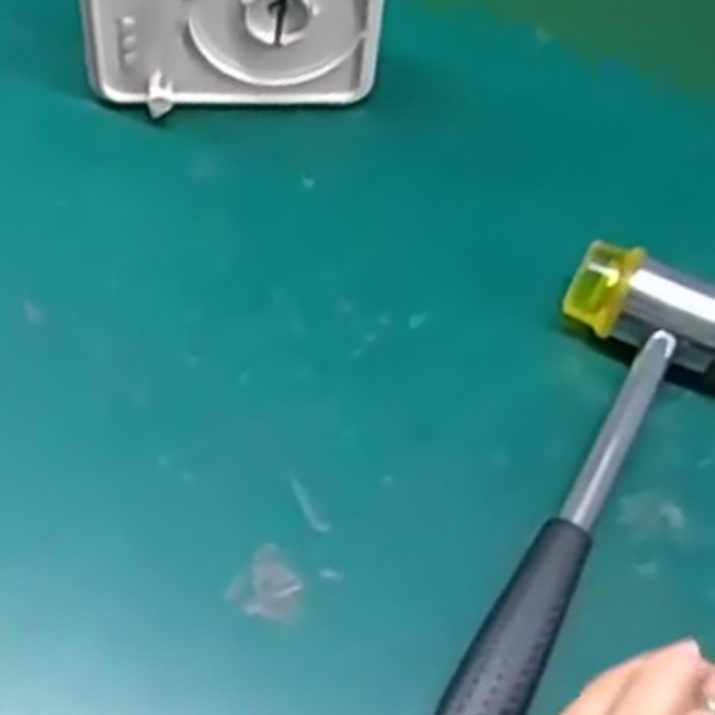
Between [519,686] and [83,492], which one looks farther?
[83,492]

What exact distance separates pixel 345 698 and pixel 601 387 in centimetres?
16.5

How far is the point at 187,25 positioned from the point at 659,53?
53.7cm

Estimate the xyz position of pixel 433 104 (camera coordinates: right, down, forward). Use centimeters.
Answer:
(3.4, -11.6, 57.4)

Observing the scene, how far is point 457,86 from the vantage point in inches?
23.06

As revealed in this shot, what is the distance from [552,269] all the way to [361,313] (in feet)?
0.28

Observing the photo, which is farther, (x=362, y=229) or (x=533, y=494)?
(x=362, y=229)

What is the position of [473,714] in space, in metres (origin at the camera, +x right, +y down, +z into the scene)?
(0.035, 0.109, 0.378)

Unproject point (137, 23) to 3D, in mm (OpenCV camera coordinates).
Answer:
(-92, -140, 517)

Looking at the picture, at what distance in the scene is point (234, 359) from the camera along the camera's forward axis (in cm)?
47.2

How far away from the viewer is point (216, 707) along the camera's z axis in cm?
39.2

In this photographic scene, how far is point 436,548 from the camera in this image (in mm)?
424

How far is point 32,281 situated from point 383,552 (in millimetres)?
183

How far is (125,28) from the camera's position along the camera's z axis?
20.51 inches

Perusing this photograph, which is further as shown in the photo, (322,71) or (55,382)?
(322,71)

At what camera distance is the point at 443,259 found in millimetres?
523

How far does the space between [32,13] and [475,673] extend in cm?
38.5

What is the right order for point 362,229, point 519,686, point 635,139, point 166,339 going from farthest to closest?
point 635,139, point 362,229, point 166,339, point 519,686

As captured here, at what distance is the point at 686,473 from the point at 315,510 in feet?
0.45

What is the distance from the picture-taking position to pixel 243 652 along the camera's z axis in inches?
15.78

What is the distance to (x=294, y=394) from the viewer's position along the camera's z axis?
465mm

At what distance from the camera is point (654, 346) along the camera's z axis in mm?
471

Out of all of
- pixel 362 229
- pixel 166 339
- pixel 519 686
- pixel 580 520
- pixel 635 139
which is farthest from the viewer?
pixel 635 139
